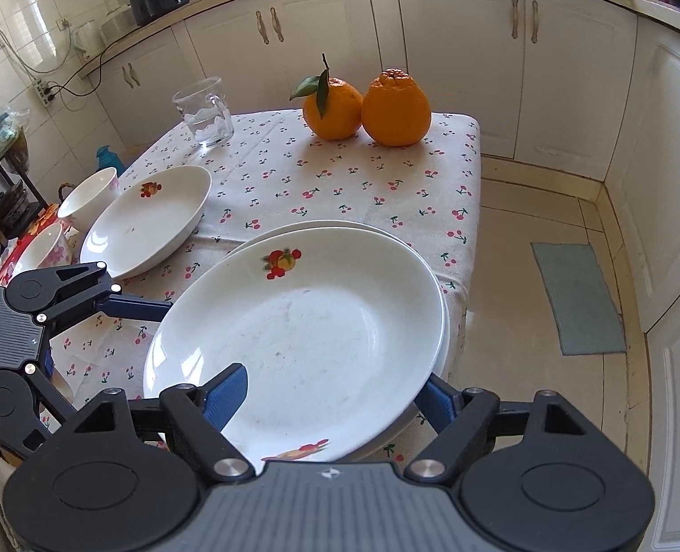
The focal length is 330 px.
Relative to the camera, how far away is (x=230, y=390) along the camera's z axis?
4.17 inches

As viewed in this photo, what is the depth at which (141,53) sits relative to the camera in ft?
3.536

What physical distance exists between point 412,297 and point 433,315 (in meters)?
0.021

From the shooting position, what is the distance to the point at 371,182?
0.330 metres

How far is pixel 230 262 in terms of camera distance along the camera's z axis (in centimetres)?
21.9

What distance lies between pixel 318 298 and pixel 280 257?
4.1 centimetres

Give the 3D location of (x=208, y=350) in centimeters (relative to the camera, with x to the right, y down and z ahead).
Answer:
(-8.2, 4.6, 19.1)

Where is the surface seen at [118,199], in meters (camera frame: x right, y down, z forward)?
(-0.290, -0.106, 0.361)

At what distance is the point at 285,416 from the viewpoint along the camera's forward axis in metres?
0.151

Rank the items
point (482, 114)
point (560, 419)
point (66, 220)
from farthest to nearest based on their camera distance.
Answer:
point (482, 114), point (66, 220), point (560, 419)

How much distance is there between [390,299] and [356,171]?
0.681ft

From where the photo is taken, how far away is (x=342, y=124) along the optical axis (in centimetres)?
36.9

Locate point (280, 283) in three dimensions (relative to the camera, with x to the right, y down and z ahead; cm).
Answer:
(-4.0, 0.5, 21.8)

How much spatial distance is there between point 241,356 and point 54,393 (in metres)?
0.116

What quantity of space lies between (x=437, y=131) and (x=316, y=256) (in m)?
0.275

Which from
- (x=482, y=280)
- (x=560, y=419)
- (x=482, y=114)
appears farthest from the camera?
(x=482, y=114)

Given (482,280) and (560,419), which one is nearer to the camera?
(560,419)

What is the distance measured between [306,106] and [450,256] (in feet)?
0.834

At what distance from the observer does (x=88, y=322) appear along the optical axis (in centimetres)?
27.7

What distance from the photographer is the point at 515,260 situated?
0.894 metres

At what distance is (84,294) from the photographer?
0.574 ft

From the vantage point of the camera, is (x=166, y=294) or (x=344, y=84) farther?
(x=344, y=84)

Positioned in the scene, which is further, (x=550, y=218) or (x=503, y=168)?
(x=503, y=168)
